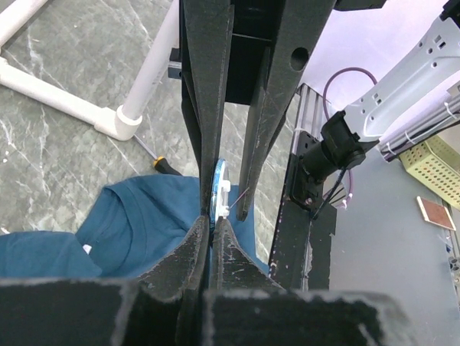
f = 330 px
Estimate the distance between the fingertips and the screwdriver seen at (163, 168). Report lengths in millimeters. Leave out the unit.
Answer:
325
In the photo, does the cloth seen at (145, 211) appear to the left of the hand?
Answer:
Yes.
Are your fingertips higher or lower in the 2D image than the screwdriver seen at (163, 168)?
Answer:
Lower.
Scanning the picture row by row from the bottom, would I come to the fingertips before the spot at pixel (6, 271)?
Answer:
No.
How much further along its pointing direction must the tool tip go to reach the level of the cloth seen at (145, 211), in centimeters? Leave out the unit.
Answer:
15.7
